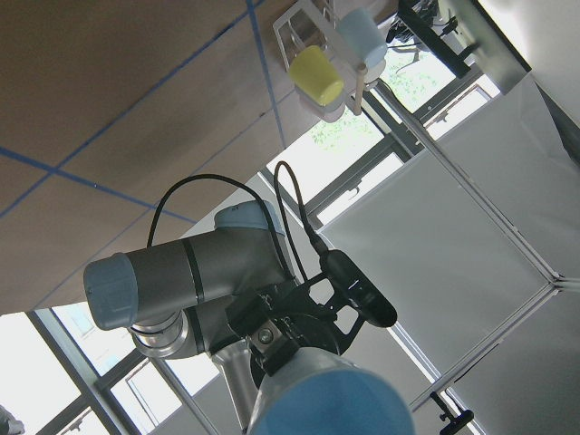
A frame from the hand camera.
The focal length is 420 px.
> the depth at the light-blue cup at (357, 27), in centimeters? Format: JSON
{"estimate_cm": 74.1}
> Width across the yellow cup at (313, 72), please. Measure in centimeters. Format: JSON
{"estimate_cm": 6.8}
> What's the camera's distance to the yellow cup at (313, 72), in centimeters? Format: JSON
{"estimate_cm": 73.9}
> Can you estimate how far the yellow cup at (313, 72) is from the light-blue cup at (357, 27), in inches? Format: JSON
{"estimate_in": 4.4}
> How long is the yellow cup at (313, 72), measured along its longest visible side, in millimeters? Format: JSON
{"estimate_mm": 101}
